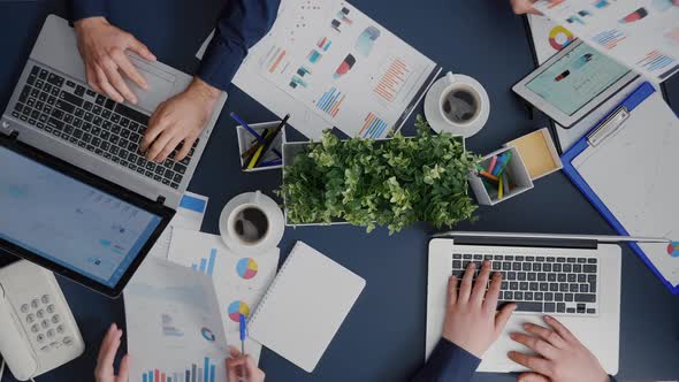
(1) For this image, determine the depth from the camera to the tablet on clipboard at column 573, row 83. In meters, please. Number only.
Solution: 1.67
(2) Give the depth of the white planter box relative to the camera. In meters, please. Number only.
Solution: 1.65
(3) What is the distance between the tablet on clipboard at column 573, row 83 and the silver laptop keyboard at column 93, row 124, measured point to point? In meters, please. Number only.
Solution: 0.89
